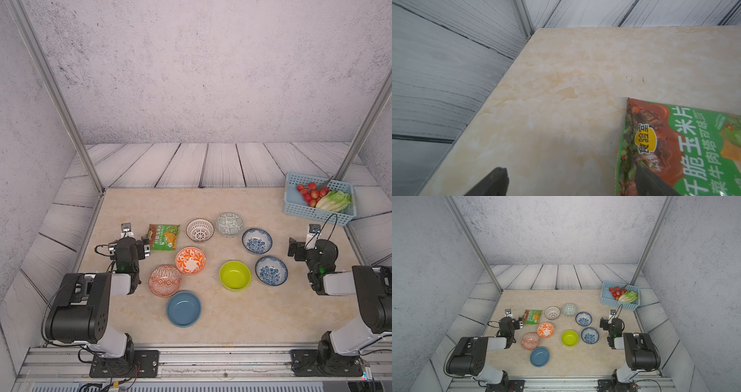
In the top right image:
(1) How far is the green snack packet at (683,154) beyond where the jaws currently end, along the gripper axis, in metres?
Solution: 0.026
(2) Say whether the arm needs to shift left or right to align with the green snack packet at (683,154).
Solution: right
